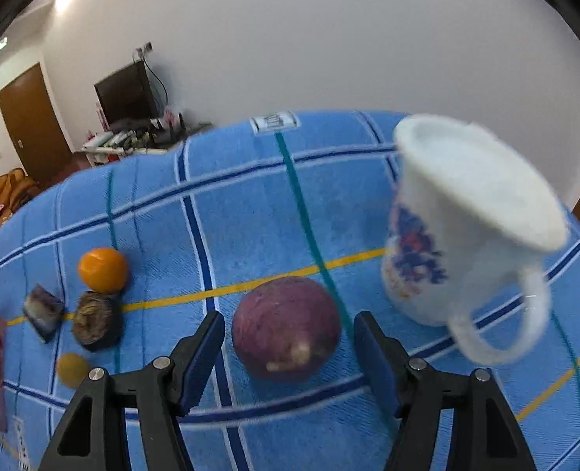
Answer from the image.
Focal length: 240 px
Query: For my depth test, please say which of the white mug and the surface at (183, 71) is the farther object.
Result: The surface at (183, 71).
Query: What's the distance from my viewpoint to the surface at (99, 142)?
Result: 142.7 cm.
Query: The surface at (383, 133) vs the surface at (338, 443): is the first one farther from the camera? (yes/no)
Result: Yes.
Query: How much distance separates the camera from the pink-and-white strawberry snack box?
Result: No pink-and-white strawberry snack box in view, so I can't say.
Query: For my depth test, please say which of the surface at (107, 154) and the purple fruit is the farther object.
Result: The surface at (107, 154).
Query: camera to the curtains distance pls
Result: I can't see the curtains here.
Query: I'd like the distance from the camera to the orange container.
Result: I don't see an orange container.
